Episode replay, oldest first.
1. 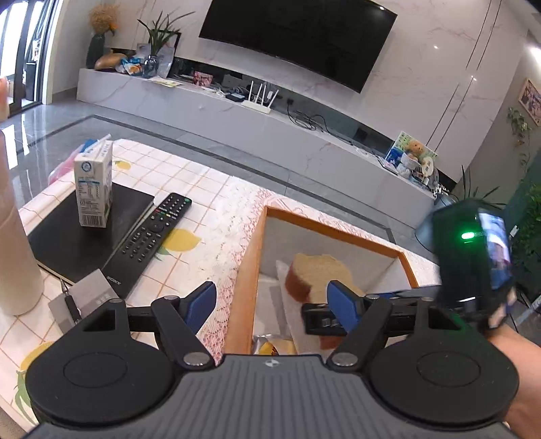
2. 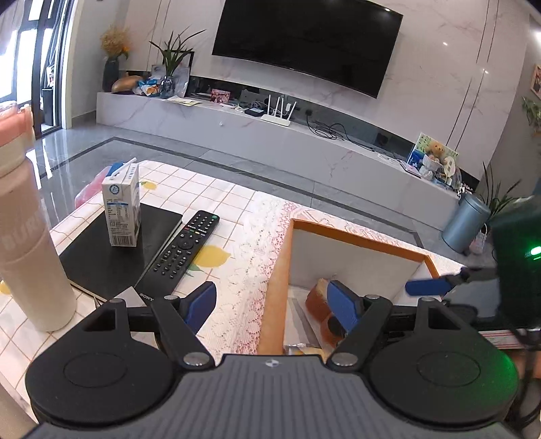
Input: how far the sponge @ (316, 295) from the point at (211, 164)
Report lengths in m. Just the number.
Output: 1.40
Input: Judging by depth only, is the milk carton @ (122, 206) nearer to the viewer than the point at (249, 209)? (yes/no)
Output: yes
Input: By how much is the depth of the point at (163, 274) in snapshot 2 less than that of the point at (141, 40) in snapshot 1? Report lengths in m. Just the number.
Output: 1.09
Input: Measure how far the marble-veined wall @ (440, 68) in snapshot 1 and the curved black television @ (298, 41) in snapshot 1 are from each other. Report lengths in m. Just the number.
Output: 1.06
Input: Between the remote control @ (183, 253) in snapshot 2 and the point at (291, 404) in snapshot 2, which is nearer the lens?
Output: point at (291, 404) in snapshot 2
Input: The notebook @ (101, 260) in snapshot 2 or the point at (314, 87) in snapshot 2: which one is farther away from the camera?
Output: point at (314, 87) in snapshot 2
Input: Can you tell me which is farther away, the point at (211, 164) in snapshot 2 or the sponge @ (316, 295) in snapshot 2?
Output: point at (211, 164) in snapshot 2
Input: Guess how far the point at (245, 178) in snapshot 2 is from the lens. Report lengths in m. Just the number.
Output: 1.49
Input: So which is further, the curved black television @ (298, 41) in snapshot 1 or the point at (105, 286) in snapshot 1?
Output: curved black television @ (298, 41) in snapshot 1
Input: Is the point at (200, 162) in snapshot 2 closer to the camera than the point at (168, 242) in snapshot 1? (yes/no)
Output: no
